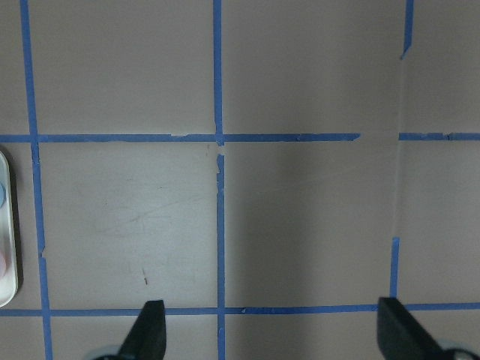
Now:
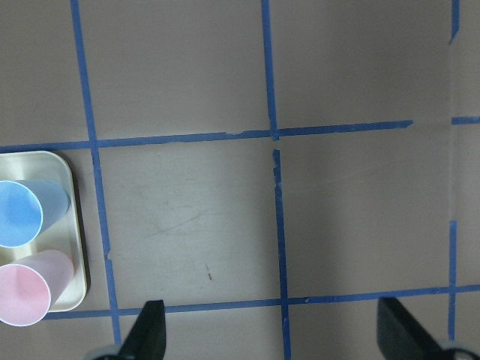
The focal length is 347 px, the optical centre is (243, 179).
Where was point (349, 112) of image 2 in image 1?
[295, 121]
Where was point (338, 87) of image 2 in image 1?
[285, 96]
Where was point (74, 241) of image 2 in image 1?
[7, 236]
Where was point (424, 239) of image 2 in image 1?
[367, 255]
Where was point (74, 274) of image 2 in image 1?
[6, 271]
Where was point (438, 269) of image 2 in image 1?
[380, 287]
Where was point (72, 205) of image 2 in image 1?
[7, 200]
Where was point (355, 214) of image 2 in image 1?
[298, 225]
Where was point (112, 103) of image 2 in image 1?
[55, 97]
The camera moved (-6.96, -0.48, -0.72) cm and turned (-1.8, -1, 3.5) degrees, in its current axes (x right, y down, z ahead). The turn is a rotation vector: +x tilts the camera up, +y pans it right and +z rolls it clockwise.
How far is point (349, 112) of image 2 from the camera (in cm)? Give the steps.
Same point in image 1: (295, 121)
Lens distortion: small
Without the rotation = (295, 121) rotated by (1.8, 1, -3.5) degrees = (298, 106)
Shift in x = 298 − 349 = -51 px
Pixels from centre = 298 − 243 = 55 px
Depth = (focal length × move right − pixels from centre × move ahead) / shift = (347 × (-6.96) − 55 × (-0.72)) / (-51) = (-2415.12 − (-39.6)) / (-51) = -2375.52 / (-51) = 46.6 cm
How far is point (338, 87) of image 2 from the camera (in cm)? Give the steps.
Same point in image 1: (285, 96)
Lens distortion: small
Without the rotation = (285, 96) rotated by (1.8, 1, -3.5) degrees = (286, 82)
Shift in x = 286 − 338 = -52 px
Pixels from centre = 286 − 243 = 43 px
Depth = (focal length × move right − pixels from centre × move ahead) / shift = (347 × (-6.96) − 43 × (-0.72)) / (-52) = (-2415.12 − (-30.96)) / (-52) = -2384.16 / (-52) = 45.8 cm
